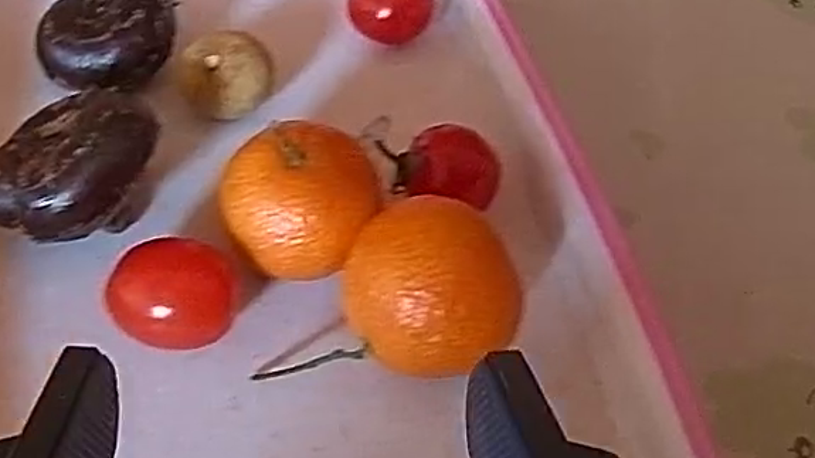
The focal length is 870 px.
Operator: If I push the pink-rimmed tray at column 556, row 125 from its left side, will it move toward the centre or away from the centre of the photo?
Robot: away from the centre
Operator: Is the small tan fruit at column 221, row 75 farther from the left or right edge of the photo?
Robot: right
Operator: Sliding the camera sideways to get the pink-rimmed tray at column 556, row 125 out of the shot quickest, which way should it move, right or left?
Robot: left
